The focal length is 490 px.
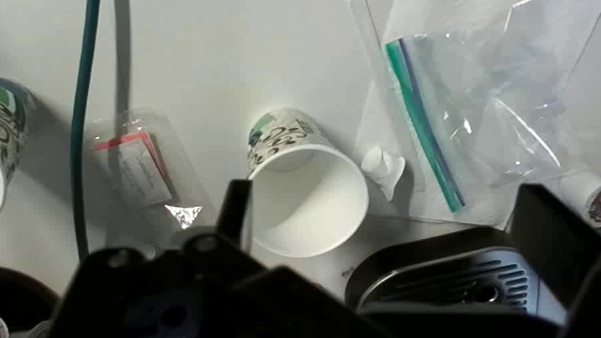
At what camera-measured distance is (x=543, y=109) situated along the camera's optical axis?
1.480 feet

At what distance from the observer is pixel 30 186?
0.412 metres

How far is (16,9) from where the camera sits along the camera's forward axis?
0.344 m

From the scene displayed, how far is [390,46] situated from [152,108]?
20.1 centimetres

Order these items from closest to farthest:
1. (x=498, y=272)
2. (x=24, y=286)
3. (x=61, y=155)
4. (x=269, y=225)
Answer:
1. (x=269, y=225)
2. (x=61, y=155)
3. (x=24, y=286)
4. (x=498, y=272)

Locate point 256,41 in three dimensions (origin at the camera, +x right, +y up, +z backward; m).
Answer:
(-0.035, 0.102, -0.383)

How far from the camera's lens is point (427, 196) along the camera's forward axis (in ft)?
1.574

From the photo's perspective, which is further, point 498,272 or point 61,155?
point 498,272

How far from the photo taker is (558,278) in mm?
137

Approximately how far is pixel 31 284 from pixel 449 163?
40.5 centimetres

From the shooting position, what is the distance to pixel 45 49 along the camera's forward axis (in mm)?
360

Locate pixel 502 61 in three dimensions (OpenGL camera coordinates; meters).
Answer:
(0.175, 0.093, -0.422)

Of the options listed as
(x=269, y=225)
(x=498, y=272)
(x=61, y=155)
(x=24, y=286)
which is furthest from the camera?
(x=498, y=272)

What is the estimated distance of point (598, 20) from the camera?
0.422m

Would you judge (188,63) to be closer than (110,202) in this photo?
Yes

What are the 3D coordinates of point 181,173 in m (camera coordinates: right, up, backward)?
(-0.106, -0.004, -0.428)

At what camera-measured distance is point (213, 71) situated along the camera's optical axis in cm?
38.9

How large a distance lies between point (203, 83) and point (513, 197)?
324 mm

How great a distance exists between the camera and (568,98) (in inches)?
17.88

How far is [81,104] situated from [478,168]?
1.147ft

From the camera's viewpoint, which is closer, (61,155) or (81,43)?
(81,43)

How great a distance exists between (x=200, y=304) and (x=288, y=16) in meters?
0.304

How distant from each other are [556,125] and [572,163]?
0.050 m
